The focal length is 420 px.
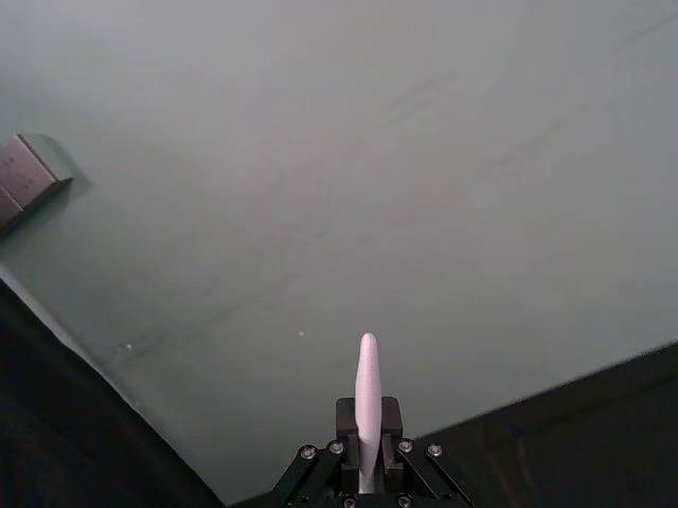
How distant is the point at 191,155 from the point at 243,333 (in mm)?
330

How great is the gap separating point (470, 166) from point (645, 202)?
10.20 inches

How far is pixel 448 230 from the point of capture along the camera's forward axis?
654 mm

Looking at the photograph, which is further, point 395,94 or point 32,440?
point 32,440

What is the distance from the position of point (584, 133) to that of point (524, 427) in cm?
42.8

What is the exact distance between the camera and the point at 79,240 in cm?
74.3

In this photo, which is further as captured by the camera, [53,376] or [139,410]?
[139,410]

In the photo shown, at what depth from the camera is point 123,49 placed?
612 mm

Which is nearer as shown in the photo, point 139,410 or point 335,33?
point 335,33

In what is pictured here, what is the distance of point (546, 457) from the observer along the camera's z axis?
1.095 ft

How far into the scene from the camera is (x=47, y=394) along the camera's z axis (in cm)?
78.0

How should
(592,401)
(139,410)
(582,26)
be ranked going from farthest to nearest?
(139,410) → (582,26) → (592,401)

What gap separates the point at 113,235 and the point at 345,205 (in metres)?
0.416

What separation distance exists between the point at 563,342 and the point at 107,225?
80.8cm

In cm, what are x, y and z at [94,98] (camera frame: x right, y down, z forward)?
(-37.9, -24.4, 64.4)

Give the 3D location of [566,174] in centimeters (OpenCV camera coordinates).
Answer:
(33.2, -11.8, 60.4)

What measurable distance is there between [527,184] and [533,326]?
24.3cm

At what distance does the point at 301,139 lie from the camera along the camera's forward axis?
63.1cm

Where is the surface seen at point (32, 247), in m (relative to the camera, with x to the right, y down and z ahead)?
(-0.563, -0.014, 0.761)

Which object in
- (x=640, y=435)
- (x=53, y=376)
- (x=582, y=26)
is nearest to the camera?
(x=640, y=435)

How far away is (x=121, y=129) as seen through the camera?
65.8 cm

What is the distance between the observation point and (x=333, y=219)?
2.204ft

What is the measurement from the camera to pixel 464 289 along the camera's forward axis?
68.6cm
